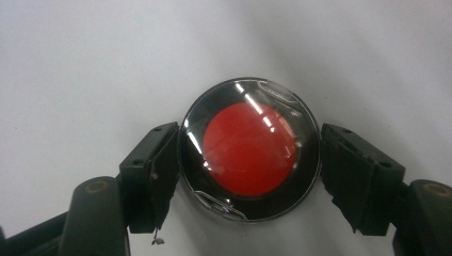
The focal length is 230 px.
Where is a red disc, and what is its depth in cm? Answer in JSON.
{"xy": [248, 144], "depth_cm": 8.6}
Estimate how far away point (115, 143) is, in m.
0.108
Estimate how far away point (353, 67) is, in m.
0.114
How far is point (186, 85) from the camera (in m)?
0.112
